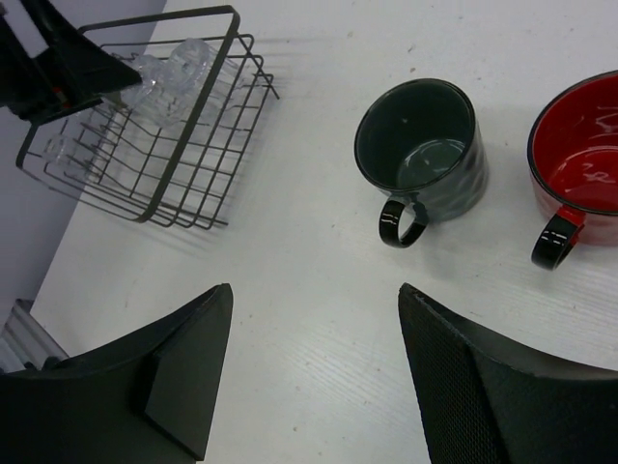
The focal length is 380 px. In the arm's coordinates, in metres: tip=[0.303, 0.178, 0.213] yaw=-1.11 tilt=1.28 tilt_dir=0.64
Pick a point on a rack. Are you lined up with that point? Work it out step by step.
Rack: at (166, 178)
Going straight down, the gripper lands at: (443, 332)
Error right in the image ≈ -0.219 m
Error up in the image ≈ 0.150 m
Image right, in the arm's axes = (cos(yaw), sin(yaw)) = (cos(-1.11), sin(-1.11)) = (0.445, -0.896)
Image up, in the arm's axes = (-sin(yaw), cos(yaw)) = (0.896, 0.445)
Move = error right * image right + error up * image up = -0.219 * (0.445, -0.896) + 0.150 * (0.896, 0.445) = (0.037, 0.263) m
Target = tip + move = (0.303, 0.178) + (0.037, 0.263) = (0.340, 0.441) m
Distance to move = sqrt(0.037^2 + 0.263^2) = 0.266 m
Lined up (within 0.02 m)? 0.266 >= 0.02, so no
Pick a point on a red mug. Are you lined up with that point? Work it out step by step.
Red mug: at (574, 134)
Going straight down, the gripper lands at: (443, 332)
Error right in the image ≈ 0.115 m
Error up in the image ≈ 0.120 m
Image right, in the arm's axes = (cos(yaw), sin(yaw)) = (cos(-1.11), sin(-1.11)) = (0.445, -0.896)
Image up, in the arm's axes = (-sin(yaw), cos(yaw)) = (0.896, 0.445)
Move = error right * image right + error up * image up = 0.115 * (0.445, -0.896) + 0.120 * (0.896, 0.445) = (0.159, -0.050) m
Target = tip + move = (0.303, 0.178) + (0.159, -0.050) = (0.462, 0.128) m
Distance to move = sqrt(0.159^2 + (-0.050)^2) = 0.167 m
Lined up (within 0.02 m)? 0.167 >= 0.02, so no
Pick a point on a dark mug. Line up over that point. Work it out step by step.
Dark mug: at (419, 150)
Going straight down, the gripper lands at: (443, 332)
Error right in the image ≈ 0.004 m
Error up in the image ≈ 0.160 m
Image right, in the arm's axes = (cos(yaw), sin(yaw)) = (cos(-1.11), sin(-1.11)) = (0.445, -0.896)
Image up, in the arm's axes = (-sin(yaw), cos(yaw)) = (0.896, 0.445)
Move = error right * image right + error up * image up = 0.004 * (0.445, -0.896) + 0.160 * (0.896, 0.445) = (0.145, 0.068) m
Target = tip + move = (0.303, 0.178) + (0.145, 0.068) = (0.448, 0.246) m
Distance to move = sqrt(0.145^2 + 0.068^2) = 0.160 m
Lined up already (within 0.02 m)? 0.160 >= 0.02, so no
